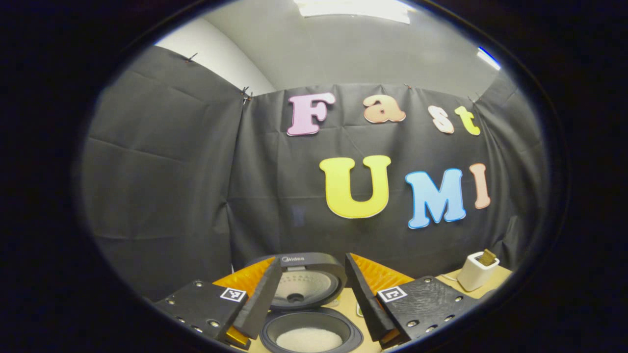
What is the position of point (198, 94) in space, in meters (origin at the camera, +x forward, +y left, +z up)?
(0.629, 0.707, 0.587)

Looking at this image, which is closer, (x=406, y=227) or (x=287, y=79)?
(x=406, y=227)

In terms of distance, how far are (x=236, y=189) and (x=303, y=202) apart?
425mm

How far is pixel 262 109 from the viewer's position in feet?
3.344

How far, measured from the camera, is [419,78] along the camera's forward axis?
1622 millimetres

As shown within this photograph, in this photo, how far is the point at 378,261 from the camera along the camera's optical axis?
0.625m

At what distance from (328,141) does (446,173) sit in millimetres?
696

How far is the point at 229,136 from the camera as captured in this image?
3.021 ft

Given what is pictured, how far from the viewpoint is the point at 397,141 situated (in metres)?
0.741

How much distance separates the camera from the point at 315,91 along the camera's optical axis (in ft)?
3.244

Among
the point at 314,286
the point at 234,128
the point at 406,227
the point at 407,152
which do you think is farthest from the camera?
the point at 234,128

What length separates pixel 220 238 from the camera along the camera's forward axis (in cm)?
69.9

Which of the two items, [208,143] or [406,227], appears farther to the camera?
[208,143]

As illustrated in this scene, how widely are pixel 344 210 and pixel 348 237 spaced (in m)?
0.152

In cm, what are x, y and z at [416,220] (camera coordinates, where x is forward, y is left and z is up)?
(62.4, -50.4, -23.4)

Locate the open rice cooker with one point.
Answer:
[310, 314]

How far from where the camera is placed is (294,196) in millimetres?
782

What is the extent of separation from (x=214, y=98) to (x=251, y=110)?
1.071 feet
